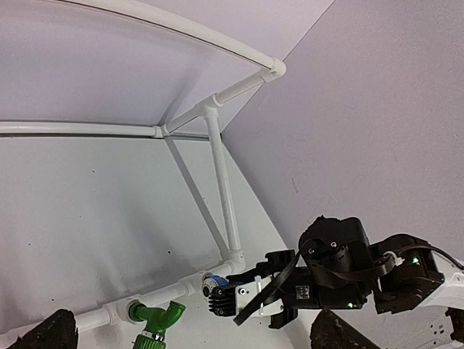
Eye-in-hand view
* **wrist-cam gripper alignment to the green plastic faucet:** 5 centimetres to the left, then 20 centimetres down
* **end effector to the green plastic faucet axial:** 11 centimetres
